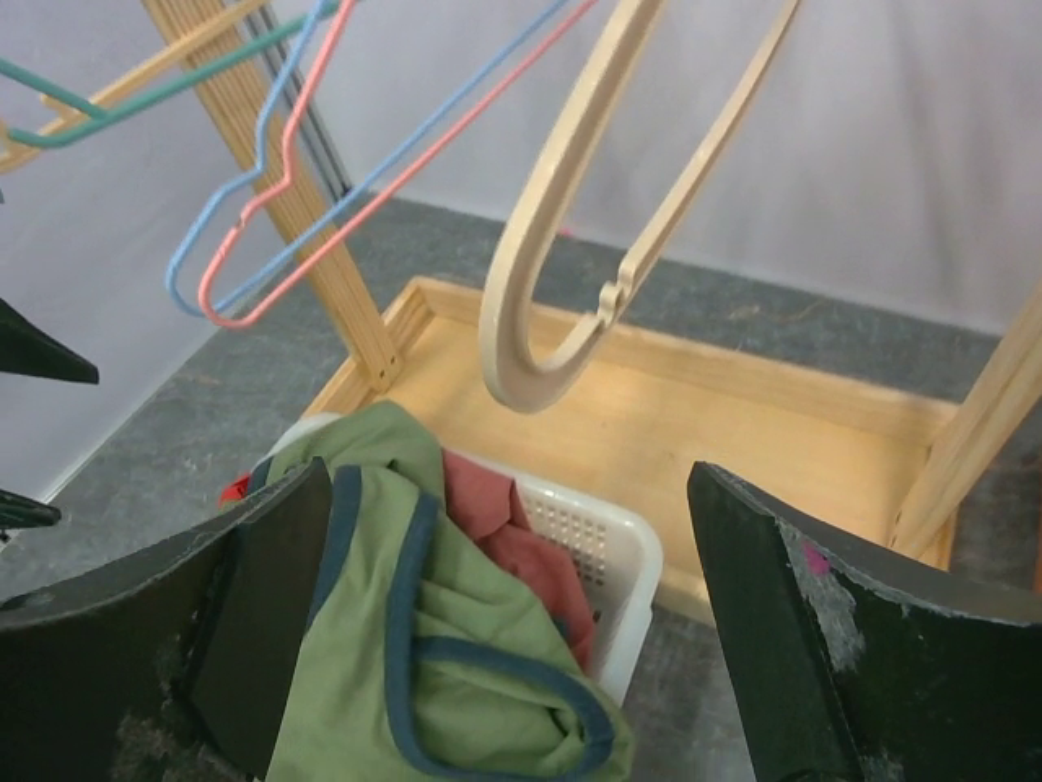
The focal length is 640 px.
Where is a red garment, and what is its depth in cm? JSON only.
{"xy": [482, 497], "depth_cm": 46.6}
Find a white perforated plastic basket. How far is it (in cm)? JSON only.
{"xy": [612, 546], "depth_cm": 47.6}
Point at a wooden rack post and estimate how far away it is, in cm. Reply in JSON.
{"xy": [233, 96], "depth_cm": 45.5}
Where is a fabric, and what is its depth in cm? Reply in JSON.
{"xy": [440, 672], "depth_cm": 38.1}
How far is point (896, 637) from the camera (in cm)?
7.0
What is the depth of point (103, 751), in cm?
6.9
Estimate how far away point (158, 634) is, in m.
0.078
